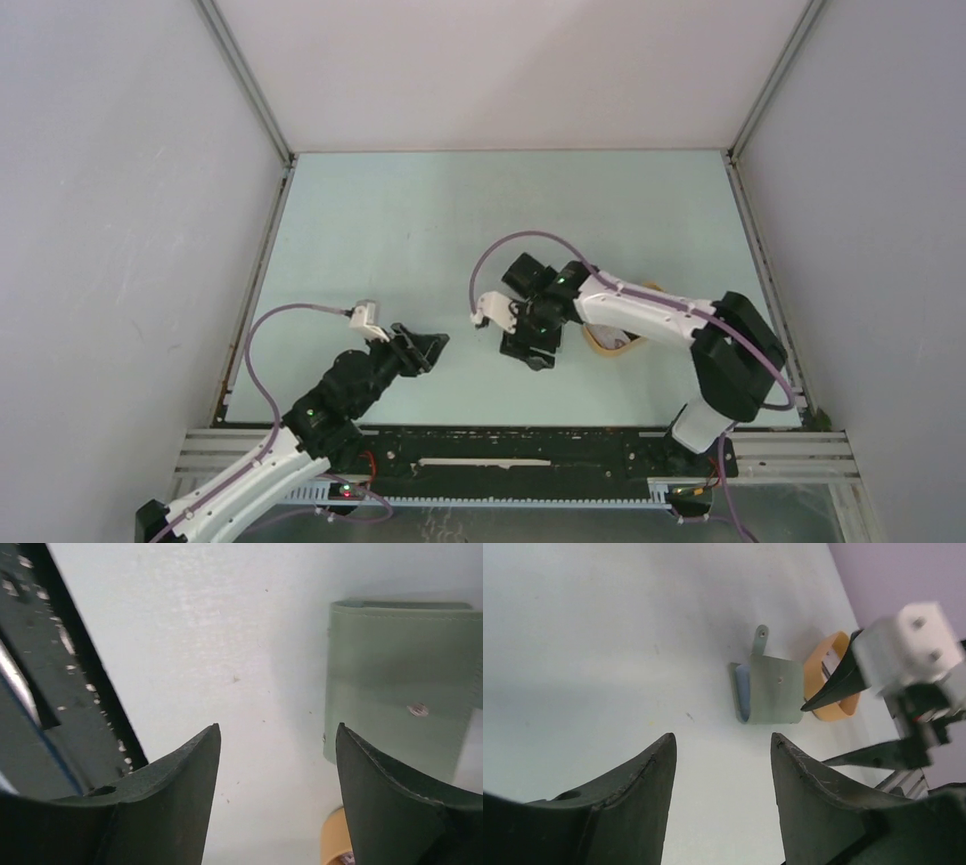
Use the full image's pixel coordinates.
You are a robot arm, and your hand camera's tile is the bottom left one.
the black slotted rail at <52, 669> lateral displacement (cm; use signs: + is left): 15
lateral correction for the flat grey-green wallet at <402, 690> (cm; positive means left): -7
TCP to the black slotted rail at <52, 669> along tool axis (cm): 6
